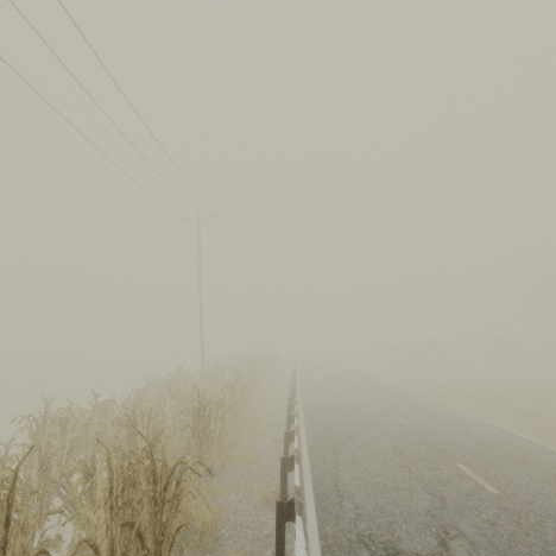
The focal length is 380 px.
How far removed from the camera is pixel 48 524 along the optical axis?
722 centimetres

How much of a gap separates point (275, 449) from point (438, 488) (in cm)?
472

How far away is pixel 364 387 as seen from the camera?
23.1 metres

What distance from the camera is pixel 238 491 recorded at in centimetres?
788

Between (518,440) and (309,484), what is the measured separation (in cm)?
793

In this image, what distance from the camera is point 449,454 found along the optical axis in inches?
391

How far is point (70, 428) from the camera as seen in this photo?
883cm

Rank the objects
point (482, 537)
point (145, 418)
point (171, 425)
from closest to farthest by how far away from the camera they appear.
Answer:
point (482, 537) < point (145, 418) < point (171, 425)

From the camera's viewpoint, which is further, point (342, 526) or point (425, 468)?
point (425, 468)

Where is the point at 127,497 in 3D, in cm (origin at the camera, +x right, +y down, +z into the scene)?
(-169, 247, 414)

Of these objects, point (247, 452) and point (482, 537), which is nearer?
point (482, 537)

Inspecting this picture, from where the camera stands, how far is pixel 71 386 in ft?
87.3

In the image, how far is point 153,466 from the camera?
14.0 feet

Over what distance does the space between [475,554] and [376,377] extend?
26.0 meters

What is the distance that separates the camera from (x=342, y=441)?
11146 millimetres

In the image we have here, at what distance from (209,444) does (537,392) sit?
2357 centimetres

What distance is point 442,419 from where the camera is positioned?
14.4 meters

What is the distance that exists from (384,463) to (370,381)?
711 inches

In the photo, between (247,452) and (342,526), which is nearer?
(342,526)

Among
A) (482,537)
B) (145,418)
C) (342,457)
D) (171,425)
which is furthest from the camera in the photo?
(171,425)
